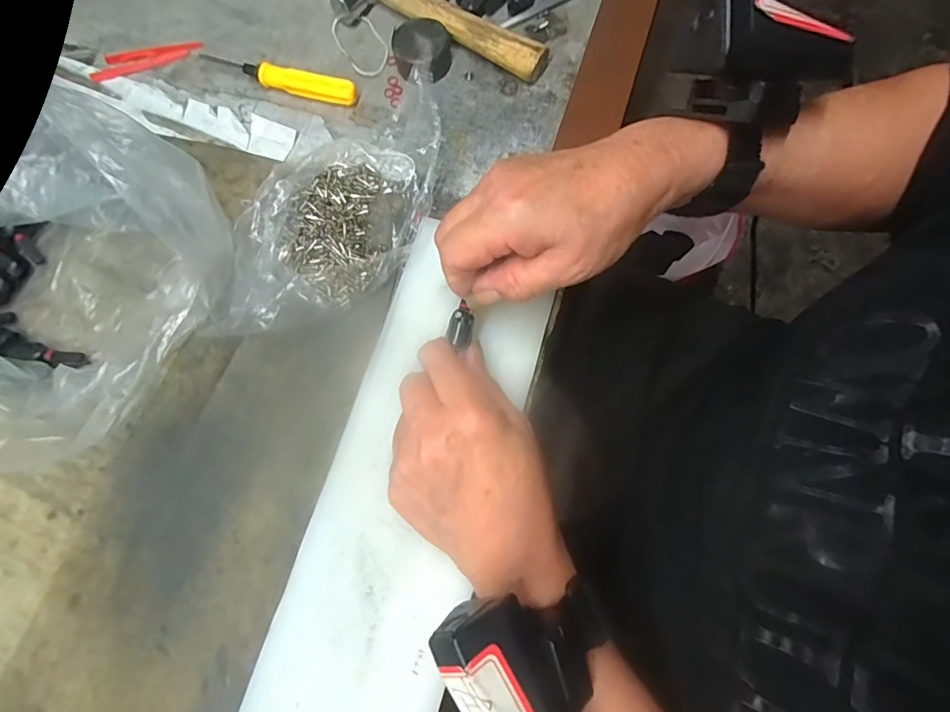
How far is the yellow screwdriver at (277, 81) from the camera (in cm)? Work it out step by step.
Opposite edges: (201, 58), (357, 91)
Real span across the view ≈ 11.2 cm
Apparent span = √((357 − 201)² + (91 − 58)²) = 159 px
Focal length ≈ 500 px
Distance = focal length × real span / apparent span = 500 × 11.2 / 159 = 35.2 cm
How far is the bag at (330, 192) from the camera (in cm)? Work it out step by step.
Opposite edges: (428, 77), (213, 333)
Real span across the view ≈ 20.9 cm
Apparent span = √((428 − 213)² + (333 − 77)²) = 334 px
Distance = focal length × real span / apparent span = 500 × 20.9 / 334 = 31.3 cm
